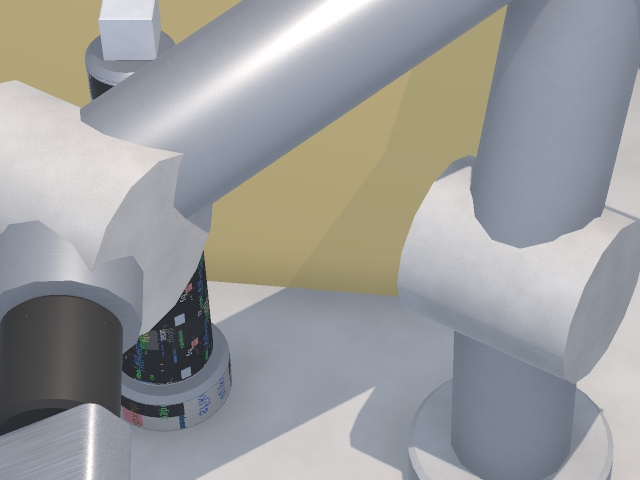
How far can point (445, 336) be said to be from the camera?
4.255 ft

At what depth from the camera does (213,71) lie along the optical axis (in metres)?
0.91

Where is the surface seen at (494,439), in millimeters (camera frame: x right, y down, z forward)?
(106, 121, 1131)

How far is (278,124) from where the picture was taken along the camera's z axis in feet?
3.00

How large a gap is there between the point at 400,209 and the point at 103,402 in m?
0.46

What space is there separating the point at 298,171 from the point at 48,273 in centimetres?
41.1

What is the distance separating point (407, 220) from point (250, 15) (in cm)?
38.2

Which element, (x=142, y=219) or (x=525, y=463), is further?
(x=525, y=463)

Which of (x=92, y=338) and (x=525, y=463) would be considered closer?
(x=92, y=338)

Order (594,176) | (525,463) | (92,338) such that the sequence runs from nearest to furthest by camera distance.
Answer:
(92,338), (594,176), (525,463)

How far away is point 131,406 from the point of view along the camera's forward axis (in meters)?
1.23

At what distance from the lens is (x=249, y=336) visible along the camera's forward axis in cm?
130.3

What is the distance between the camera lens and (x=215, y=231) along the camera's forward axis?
130.7 centimetres

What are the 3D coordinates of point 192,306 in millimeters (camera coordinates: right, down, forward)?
(-81, 42, 1184)

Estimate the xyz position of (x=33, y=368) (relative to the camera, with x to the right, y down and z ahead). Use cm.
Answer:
(-13.0, 5.8, 84.6)

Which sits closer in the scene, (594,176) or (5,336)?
(5,336)

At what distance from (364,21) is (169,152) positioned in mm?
114

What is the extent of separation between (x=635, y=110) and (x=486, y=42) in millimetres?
339

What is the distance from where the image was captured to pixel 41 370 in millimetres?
844

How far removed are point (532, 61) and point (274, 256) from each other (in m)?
0.38

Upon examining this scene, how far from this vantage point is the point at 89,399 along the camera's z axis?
33.14 inches

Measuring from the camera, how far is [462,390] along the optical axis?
112.4cm

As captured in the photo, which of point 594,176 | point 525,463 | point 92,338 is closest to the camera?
point 92,338
